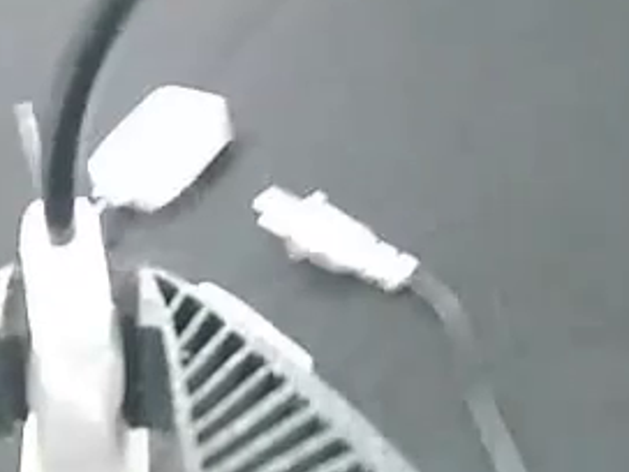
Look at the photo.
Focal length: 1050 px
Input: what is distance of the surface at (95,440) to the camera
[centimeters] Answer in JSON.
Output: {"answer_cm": 12.4}
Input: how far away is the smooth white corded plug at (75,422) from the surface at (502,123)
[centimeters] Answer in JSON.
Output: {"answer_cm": 29.8}
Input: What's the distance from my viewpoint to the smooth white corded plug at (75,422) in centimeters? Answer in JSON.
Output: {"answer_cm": 12.2}
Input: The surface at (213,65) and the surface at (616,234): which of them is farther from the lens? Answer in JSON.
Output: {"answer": "surface at (213,65)"}
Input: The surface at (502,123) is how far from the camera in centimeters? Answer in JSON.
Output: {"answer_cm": 39.7}
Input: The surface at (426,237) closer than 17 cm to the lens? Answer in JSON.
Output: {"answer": false}
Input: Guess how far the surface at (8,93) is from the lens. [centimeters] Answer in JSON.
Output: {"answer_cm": 45.8}
